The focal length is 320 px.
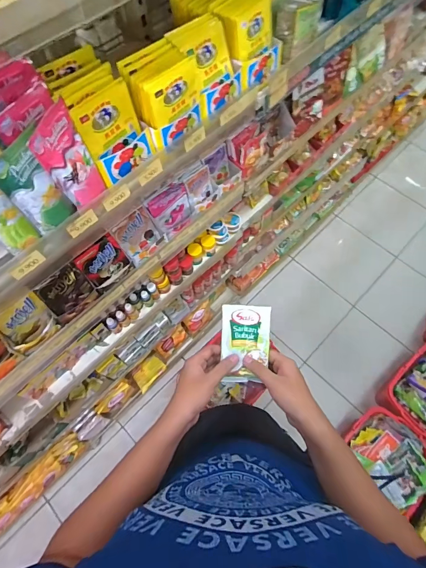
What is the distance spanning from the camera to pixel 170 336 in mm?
1370

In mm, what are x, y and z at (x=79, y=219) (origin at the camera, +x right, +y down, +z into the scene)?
(-216, -105, 525)

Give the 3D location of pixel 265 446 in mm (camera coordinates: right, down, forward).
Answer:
(99, 307, 609)

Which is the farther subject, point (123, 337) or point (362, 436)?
point (362, 436)

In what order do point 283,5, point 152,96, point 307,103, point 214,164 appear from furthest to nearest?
point 307,103
point 214,164
point 283,5
point 152,96

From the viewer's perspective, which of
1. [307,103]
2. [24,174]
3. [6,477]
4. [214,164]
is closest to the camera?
[24,174]

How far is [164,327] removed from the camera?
1.206 meters

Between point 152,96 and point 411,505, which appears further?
point 411,505

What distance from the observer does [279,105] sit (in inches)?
34.43

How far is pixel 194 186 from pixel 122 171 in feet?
0.927

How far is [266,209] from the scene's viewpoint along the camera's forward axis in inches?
47.41

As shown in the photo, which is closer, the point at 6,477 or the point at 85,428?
the point at 6,477

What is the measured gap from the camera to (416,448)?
1.247m

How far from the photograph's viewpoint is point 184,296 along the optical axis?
118.6cm

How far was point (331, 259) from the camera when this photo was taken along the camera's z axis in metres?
1.983

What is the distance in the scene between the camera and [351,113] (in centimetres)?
124.4

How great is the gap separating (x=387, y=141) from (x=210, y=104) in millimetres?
1795

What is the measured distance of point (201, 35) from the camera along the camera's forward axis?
556mm

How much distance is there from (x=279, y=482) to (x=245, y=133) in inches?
29.41

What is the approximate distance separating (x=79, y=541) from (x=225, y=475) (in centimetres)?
19.7

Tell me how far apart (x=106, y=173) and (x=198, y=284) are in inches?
26.90

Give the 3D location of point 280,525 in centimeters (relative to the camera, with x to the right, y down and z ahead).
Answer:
(6.0, 21.6, 28.9)

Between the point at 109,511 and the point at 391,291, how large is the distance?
1.809m
